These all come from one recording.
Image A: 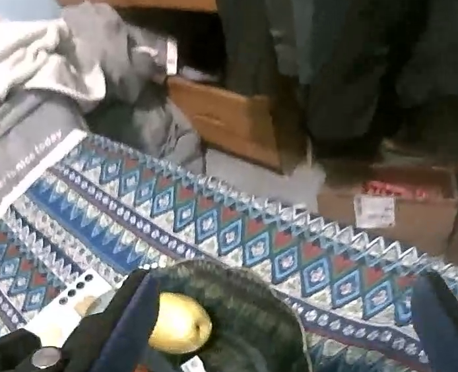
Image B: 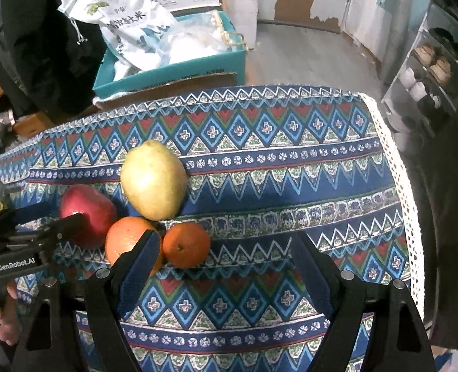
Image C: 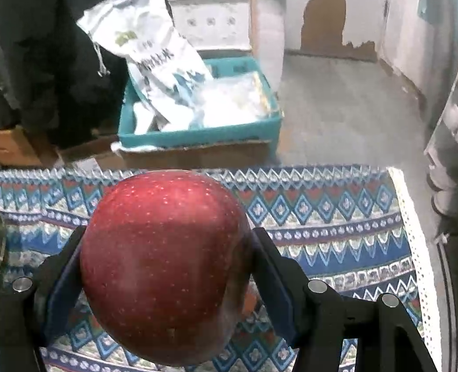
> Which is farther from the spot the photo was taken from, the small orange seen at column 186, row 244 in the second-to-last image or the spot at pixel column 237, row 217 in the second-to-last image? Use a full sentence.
Of the pair the small orange seen at column 186, row 244 in the second-to-last image and the spot at pixel column 237, row 217 in the second-to-last image, the one farther out is the spot at pixel column 237, row 217 in the second-to-last image.
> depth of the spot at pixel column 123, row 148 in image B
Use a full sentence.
Judging by eye, the spot at pixel column 123, row 148 in image B is 9.7 in from the camera.
